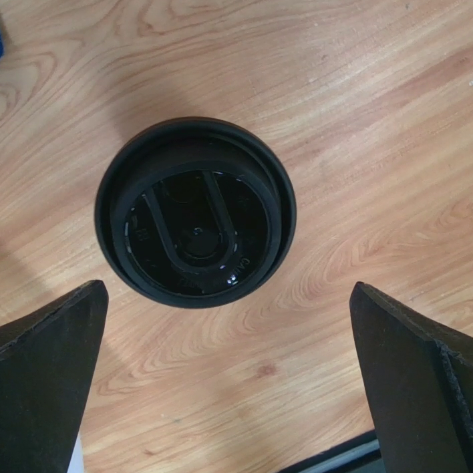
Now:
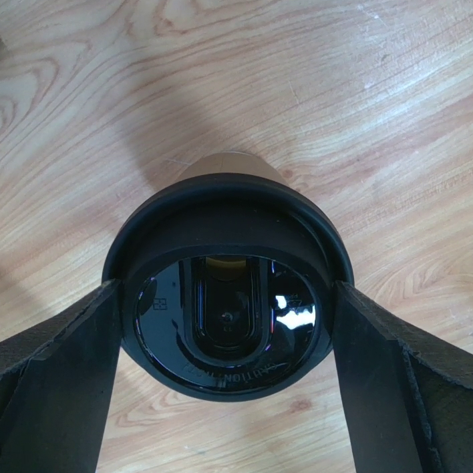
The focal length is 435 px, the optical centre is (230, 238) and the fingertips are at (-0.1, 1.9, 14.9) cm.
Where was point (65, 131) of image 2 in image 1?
[61, 115]
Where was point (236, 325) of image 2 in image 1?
[205, 237]
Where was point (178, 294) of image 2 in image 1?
[156, 220]
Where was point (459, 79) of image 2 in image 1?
[384, 75]
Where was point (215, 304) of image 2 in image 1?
[185, 223]
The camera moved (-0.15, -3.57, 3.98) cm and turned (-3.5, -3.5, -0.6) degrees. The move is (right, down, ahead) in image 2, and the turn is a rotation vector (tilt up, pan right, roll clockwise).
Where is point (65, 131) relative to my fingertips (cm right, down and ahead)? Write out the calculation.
Same point in image 1: (61, 115)
Lens distortion: small
Corrected for the turn = (61, 115) rotated by (3.5, 3.5, 0.6) degrees = (89, 87)
Disparity in y = 87 − 131 = -44 px
Pixels from centre = 87 − 238 = -151 px
Depth = (focal length × move down − pixels from centre × move ahead) / disparity = (435 × (-3.57) − (-151) × 3.98) / (-44) = (-1552.95 − (-600.98)) / (-44) = -951.97 / (-44) = 21.6 cm
Right of the camera = (x − centre x) × depth / focal length = (65 − 230) × 21.6 / 435 = -8.2 cm
Down from the camera = (y − centre y) × depth / focal length = (131 − 238) × 21.6 / 435 = -5.3 cm
From the fingertips = (right, down, depth) − fingertips = (-8.2, -5.3, 21.6) − (-0.1, 1.9, 14.9) = (-8.1, -7.2, 6.7) cm
Between the fingers? no
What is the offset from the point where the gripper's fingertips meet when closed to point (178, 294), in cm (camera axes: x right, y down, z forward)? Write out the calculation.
Same point in image 1: (156, 220)
Lens distortion: small
Corrected for the turn = (156, 220) rotated by (3.5, 3.5, 0.6) degrees = (183, 193)
Disparity in y = 193 − 294 = -101 px
Pixels from centre = 193 − 238 = -45 px
Depth = (focal length × move down − pixels from centre × move ahead) / disparity = (435 × (-3.57) − (-45) × 3.98) / (-101) = (-1552.95 − (-179.1)) / (-101) = -1373.85 / (-101) = 13.6 cm
Right of the camera = (x − centre x) × depth / focal length = (178 − 230) × 13.6 / 435 = -1.6 cm
Down from the camera = (y − centre y) × depth / focal length = (294 − 238) × 13.6 / 435 = 1.8 cm
From the fingertips = (right, down, depth) − fingertips = (-1.6, 1.8, 13.6) − (-0.1, 1.9, 14.9) = (-1.5, -0.1, -1.3) cm
Between the fingers? maybe
